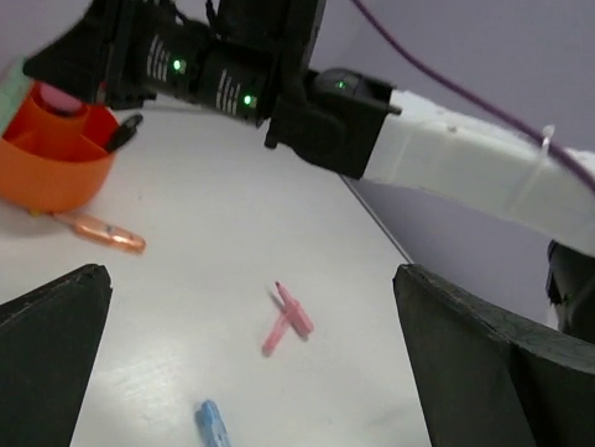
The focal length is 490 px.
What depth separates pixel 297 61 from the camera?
323 mm

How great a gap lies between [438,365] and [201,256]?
0.532 m

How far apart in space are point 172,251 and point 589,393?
1.886ft

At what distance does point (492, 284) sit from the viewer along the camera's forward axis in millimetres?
849

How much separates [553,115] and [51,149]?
0.711 m

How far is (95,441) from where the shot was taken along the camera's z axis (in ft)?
1.346

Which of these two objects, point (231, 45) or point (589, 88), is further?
point (589, 88)

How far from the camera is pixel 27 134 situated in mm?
482

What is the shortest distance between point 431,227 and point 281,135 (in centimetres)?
63.7

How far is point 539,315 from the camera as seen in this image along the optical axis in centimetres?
80.4

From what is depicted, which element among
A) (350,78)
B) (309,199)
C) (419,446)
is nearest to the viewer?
(350,78)

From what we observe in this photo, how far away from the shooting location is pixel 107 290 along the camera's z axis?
0.148 meters

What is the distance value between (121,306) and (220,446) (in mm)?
178

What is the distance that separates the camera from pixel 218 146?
2.678 feet

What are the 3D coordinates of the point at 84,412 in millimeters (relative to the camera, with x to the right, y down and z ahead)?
(-190, 169, 420)

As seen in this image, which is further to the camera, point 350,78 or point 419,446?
point 419,446

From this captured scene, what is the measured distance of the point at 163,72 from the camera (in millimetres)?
345

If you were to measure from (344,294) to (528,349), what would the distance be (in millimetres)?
657

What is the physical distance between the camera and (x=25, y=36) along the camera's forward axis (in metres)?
0.614

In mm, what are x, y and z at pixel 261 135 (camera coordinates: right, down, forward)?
(-69, -167, 919)

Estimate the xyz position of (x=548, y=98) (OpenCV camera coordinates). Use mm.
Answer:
(387, -193, 763)

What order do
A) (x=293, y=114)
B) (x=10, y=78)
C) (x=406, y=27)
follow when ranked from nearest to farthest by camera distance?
1. (x=293, y=114)
2. (x=10, y=78)
3. (x=406, y=27)

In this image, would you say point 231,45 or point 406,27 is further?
point 406,27
